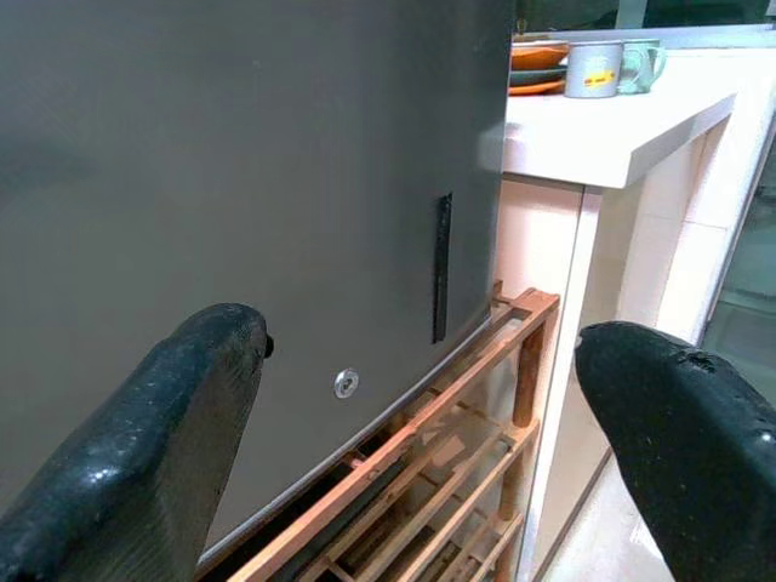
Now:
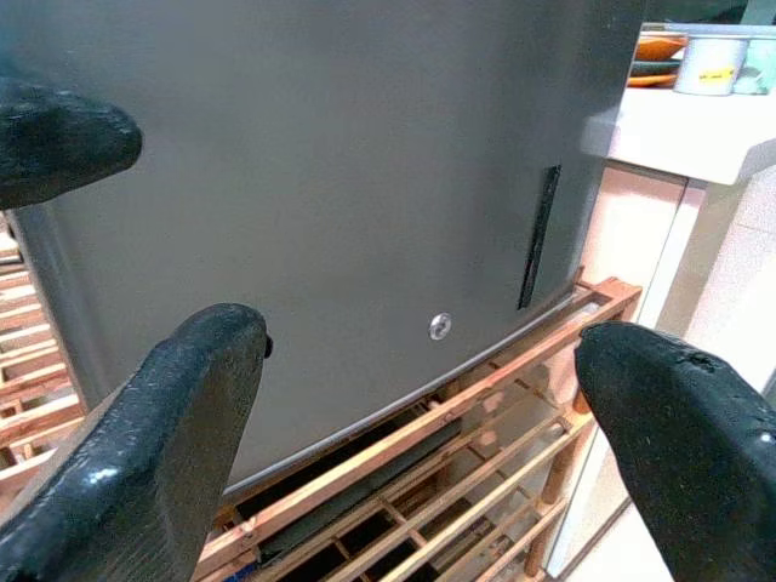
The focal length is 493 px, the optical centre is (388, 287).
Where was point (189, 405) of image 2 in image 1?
on the gripper
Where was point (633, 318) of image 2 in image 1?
[556, 328]
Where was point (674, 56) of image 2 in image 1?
[561, 62]
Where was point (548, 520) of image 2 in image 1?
[508, 537]
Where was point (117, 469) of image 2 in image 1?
on the gripper
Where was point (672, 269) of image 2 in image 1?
[584, 274]
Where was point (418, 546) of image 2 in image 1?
out of view
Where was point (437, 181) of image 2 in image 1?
[315, 232]
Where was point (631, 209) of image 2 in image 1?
[536, 219]
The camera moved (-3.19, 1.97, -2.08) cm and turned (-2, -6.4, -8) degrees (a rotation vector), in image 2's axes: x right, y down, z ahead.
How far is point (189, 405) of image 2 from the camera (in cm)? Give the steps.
Same point in image 1: it moves with the camera, so can't triangulate
Depth ≈ 6.5 cm
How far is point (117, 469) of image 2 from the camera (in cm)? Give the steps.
Same point in image 1: it moves with the camera, so can't triangulate
Depth ≈ 5.5 cm
